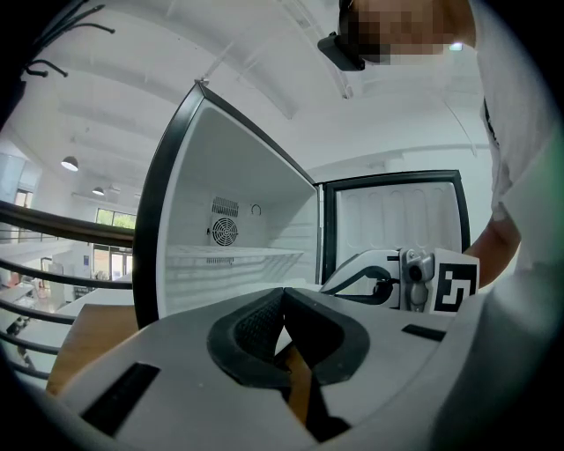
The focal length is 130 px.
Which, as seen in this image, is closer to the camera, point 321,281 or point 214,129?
point 214,129

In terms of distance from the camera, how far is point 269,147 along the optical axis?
0.271m

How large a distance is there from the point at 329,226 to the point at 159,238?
421 millimetres

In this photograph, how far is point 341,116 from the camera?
2393 millimetres

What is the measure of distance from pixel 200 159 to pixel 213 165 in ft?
0.112

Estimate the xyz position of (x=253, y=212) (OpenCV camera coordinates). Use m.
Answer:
(-0.113, -0.047, 0.497)

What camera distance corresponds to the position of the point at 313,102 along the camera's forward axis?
277.3 centimetres

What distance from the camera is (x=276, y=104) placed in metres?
2.722

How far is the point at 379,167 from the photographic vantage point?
7.841 ft

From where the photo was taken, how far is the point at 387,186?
352 millimetres

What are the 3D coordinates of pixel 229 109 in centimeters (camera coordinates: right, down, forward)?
(-9.3, -20.1, 18.0)

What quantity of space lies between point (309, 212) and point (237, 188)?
0.842ft

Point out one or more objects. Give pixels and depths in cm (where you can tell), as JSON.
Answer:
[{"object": "black railing", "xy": [62, 221]}, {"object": "fridge door", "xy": [397, 221], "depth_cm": 33.2}]

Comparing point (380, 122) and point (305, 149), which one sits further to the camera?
point (305, 149)

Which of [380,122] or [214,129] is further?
[380,122]

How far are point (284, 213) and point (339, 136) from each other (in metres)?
2.912

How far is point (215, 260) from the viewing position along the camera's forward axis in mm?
360

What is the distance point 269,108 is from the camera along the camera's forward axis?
9.208ft
